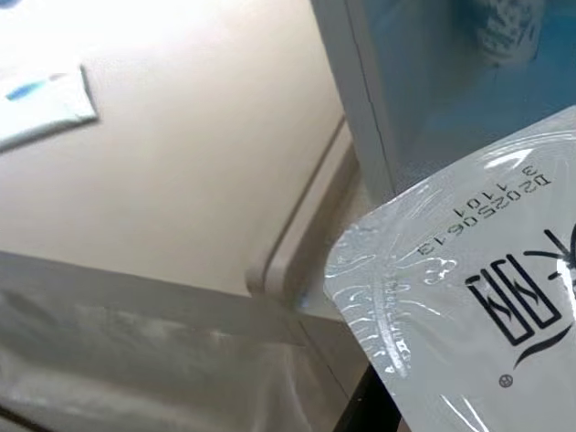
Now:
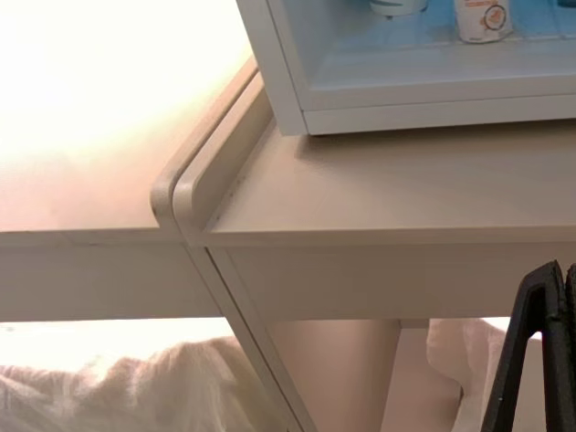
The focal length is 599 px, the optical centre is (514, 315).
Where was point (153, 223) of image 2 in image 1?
[247, 293]
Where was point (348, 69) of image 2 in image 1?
[444, 149]
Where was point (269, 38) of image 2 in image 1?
[370, 130]
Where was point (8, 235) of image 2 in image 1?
[120, 274]
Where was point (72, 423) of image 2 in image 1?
[164, 344]
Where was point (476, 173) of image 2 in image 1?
hidden
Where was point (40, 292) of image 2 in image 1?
[144, 308]
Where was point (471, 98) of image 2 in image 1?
hidden
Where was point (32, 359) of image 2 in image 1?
hidden
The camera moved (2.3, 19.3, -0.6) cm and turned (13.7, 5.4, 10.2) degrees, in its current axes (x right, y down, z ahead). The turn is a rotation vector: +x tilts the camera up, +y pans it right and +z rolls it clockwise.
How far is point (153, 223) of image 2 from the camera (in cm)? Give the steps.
Match in image 1: (247, 293)
Lens distortion: small
Corrected for the turn = (247, 293) rotated by (-13.7, -5.4, -10.2) degrees = (180, 497)
Parallax in y = 497 - 223 = 274 px
Pixels from centre = 497 - 315 = 182 px
Depth = (focal length × move down - pixels from centre × move ahead) / parallax = (599 × 19.3 - 182 × (-0.6)) / 274 = (11560.7 - (-109.2)) / 274 = 11669.9 / 274 = 42.6 cm
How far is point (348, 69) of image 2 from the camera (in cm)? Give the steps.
Match in image 1: (444, 149)
Lens distortion: small
Corrected for the turn = (444, 149) rotated by (-13.7, -5.4, -10.2) degrees = (374, 314)
Parallax in y = 314 - 69 = 245 px
Pixels from centre = 314 - 315 = -1 px
Depth = (focal length × move down - pixels from centre × move ahead) / parallax = (599 × 19.3 - (-1) × (-0.6)) / 245 = (11560.7 - 0.6) / 245 = 11560.1 / 245 = 47.2 cm
